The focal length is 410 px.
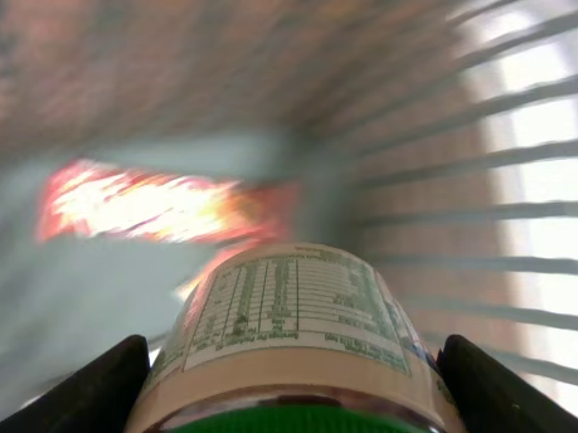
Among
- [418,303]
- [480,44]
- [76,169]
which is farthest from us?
[418,303]

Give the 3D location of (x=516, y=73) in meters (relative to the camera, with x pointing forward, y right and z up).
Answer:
(0.254, 0.143, 0.089)

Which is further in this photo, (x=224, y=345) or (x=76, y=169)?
(x=76, y=169)

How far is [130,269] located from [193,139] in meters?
0.119

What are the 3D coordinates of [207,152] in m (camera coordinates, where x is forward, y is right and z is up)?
(0.356, -0.071, 0.055)

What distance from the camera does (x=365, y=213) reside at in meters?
0.376

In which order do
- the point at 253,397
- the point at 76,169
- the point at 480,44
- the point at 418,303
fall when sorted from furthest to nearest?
1. the point at 418,303
2. the point at 76,169
3. the point at 480,44
4. the point at 253,397

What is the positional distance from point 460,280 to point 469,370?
25.4 centimetres

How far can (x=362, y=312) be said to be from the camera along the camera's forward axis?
0.079m

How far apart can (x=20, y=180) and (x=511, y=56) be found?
34.1 centimetres

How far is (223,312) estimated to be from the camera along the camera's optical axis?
0.080 m

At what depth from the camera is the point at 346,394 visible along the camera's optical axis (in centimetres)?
6.1

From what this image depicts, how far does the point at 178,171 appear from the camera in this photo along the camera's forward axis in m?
0.344

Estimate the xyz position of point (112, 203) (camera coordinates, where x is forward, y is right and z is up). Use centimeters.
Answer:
(31.6, -13.7, 1.0)

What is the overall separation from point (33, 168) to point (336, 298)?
0.294 metres

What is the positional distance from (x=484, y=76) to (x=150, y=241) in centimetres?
27.3

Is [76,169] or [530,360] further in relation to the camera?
[76,169]

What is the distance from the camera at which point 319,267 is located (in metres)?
0.089

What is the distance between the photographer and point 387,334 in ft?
0.252

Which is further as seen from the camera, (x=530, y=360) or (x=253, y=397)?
(x=530, y=360)

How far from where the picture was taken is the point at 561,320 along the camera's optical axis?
0.256 meters

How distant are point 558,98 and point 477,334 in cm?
16.9

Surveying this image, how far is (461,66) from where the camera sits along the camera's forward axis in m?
0.267
